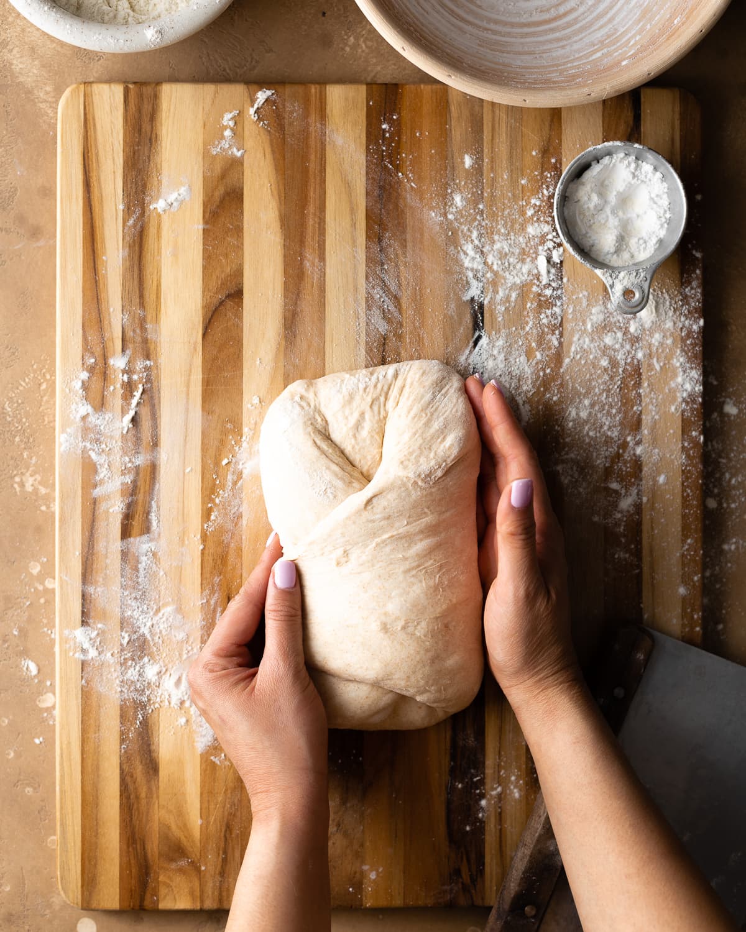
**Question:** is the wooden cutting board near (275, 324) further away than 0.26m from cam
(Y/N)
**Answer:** Y

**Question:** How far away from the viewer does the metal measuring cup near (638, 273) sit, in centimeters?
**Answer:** The camera sees the metal measuring cup near (638, 273) at a depth of 61.9cm.

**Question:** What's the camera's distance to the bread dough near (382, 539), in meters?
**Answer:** The bread dough near (382, 539) lies at roughly 0.586m from the camera.

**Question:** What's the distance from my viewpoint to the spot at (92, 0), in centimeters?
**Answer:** From the viewpoint of this photo, the spot at (92, 0) is 63.2cm away.

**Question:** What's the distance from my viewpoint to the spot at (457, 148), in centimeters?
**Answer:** Along the camera's viewing axis, the spot at (457, 148) is 64.2cm out.

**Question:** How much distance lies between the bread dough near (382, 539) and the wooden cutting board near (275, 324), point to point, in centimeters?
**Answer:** The distance of the bread dough near (382, 539) from the wooden cutting board near (275, 324) is about 14.2cm.

